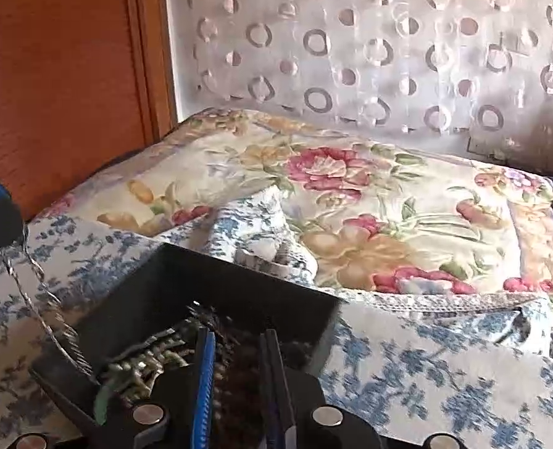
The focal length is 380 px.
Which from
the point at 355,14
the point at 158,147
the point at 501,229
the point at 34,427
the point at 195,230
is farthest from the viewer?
the point at 355,14

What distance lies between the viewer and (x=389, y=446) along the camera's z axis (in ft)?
0.232

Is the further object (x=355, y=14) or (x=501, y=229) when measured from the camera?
(x=355, y=14)

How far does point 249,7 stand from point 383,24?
2.354 feet

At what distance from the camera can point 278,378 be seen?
0.294ft

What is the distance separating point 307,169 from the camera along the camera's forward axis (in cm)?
112.1

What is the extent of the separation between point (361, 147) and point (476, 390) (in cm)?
110.8

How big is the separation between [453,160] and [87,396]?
127.2cm

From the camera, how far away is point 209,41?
6.598 ft

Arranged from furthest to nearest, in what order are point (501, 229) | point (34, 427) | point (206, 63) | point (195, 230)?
1. point (206, 63)
2. point (501, 229)
3. point (195, 230)
4. point (34, 427)

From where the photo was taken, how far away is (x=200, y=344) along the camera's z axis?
108 mm

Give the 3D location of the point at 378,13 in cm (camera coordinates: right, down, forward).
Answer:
(52.8, -104.9, 163.6)

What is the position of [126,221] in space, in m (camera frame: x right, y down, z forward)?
(-0.331, -0.009, 0.800)

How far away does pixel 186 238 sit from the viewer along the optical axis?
29.56 inches

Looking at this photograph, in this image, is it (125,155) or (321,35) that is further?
(321,35)

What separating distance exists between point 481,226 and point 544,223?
24.9cm

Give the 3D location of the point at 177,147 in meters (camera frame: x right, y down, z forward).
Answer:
(-0.306, -0.246, 1.147)

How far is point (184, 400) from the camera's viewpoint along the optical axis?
0.265ft

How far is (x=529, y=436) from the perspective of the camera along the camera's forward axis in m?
0.174

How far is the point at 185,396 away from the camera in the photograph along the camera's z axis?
0.270 ft

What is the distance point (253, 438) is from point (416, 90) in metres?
1.938

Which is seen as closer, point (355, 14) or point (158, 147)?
point (158, 147)

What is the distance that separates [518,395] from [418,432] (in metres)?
0.082
